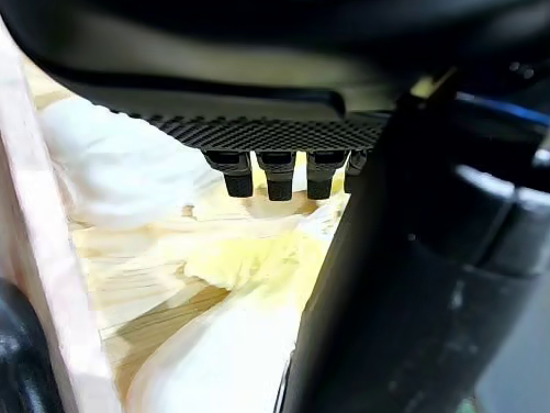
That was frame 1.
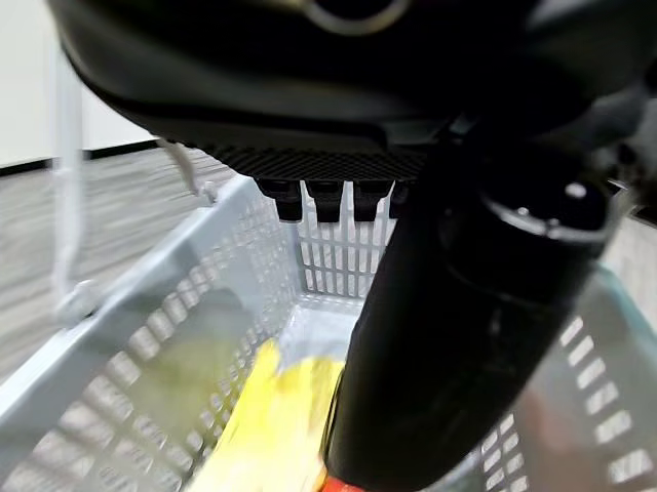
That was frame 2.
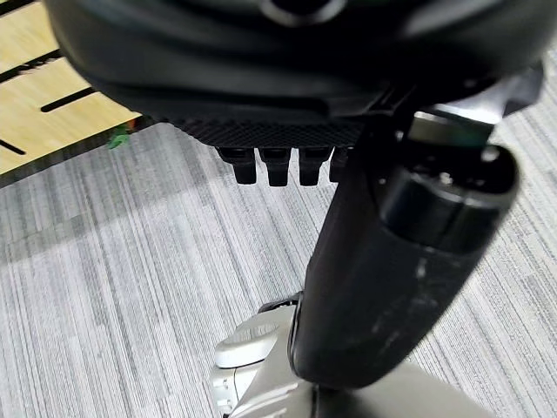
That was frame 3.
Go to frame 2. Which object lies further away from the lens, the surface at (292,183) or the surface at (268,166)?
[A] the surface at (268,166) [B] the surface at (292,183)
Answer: [B]
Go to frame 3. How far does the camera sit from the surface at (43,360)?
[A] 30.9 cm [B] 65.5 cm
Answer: [B]
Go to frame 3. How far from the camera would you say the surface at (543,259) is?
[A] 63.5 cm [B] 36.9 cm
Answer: [A]
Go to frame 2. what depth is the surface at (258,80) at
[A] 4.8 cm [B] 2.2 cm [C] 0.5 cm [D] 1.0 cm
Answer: [A]
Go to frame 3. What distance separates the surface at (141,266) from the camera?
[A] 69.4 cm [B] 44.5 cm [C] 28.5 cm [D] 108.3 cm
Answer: [A]
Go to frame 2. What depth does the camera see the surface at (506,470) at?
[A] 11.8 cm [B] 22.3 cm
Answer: [B]
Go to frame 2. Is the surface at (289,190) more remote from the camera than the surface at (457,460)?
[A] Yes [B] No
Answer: [A]
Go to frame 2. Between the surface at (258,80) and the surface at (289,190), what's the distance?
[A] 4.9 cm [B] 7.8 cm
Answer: [B]
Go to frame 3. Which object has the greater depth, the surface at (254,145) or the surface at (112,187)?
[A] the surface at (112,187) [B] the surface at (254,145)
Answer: [A]
